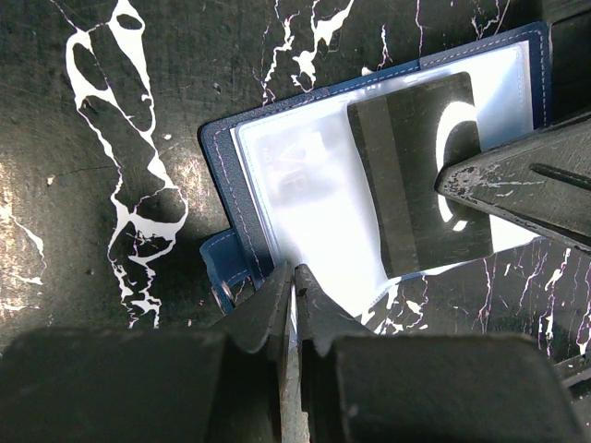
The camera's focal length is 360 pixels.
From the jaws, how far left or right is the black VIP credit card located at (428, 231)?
Right by 0.063 meters.
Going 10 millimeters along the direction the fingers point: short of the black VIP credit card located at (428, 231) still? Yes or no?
Yes.
